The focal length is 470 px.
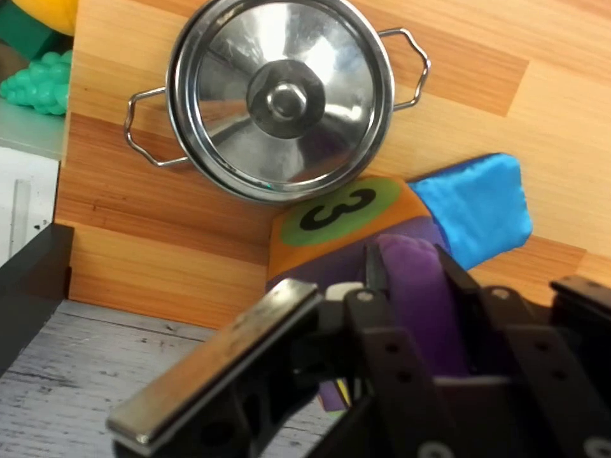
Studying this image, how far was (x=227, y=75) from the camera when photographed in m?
0.21

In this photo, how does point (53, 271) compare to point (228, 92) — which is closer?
point (228, 92)

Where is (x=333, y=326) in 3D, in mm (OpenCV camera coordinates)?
(8, 25, 122)

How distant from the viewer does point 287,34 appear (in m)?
0.21

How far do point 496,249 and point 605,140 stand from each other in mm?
89

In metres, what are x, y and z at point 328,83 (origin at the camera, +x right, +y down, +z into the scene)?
(0.011, -0.068, 0.218)

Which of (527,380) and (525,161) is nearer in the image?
(527,380)

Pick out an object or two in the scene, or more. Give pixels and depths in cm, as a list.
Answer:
- soft purple plush toy (417,287): 14.1 cm

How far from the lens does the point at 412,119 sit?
25.9 cm

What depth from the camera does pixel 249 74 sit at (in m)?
0.21

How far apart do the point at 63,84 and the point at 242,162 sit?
0.515 feet

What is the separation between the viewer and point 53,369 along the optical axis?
240 millimetres

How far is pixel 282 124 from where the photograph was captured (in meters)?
0.22

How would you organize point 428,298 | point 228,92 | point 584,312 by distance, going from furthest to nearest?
point 228,92 → point 428,298 → point 584,312

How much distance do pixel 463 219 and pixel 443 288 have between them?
144 mm

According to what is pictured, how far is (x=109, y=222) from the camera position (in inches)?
10.84

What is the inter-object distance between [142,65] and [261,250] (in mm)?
119

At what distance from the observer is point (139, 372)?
25.3 cm
